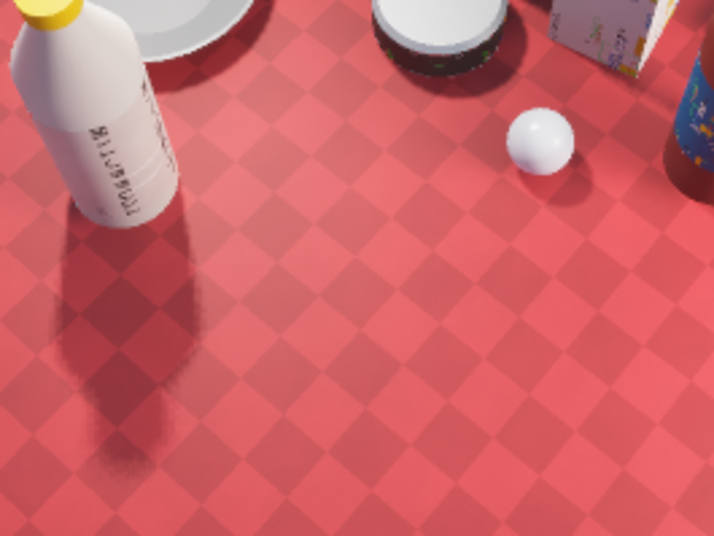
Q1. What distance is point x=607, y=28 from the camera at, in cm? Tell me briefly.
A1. 78.8 cm, roughly.

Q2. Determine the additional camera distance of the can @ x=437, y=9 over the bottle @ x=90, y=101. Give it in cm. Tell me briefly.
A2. Something like 14.1 cm.

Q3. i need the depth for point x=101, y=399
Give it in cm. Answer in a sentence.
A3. I'd estimate 75.1 cm.

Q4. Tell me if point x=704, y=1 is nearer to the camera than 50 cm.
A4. no

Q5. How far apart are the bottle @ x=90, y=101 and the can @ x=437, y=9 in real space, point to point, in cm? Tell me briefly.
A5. Best guess: 24.2 cm.

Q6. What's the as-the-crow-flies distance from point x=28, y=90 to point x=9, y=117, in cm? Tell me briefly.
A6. approx 16.9 cm

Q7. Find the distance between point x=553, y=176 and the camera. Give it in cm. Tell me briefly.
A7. Roughly 79.4 cm.

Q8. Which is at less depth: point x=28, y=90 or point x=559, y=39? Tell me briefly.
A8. Going with point x=28, y=90.

